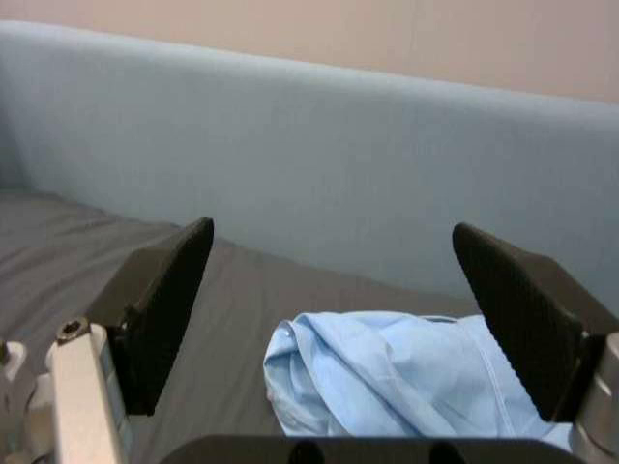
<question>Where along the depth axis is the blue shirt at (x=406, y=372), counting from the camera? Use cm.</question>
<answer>36.8 centimetres.</answer>
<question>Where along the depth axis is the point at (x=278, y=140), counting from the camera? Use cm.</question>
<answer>78.5 centimetres.</answer>
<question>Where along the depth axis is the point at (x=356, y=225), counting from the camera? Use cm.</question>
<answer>78.9 centimetres.</answer>
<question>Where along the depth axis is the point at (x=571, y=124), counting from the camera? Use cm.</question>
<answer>66.3 centimetres.</answer>
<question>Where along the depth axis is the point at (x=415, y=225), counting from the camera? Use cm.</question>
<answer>76.1 centimetres.</answer>
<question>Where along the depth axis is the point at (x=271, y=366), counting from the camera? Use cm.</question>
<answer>41.5 centimetres.</answer>
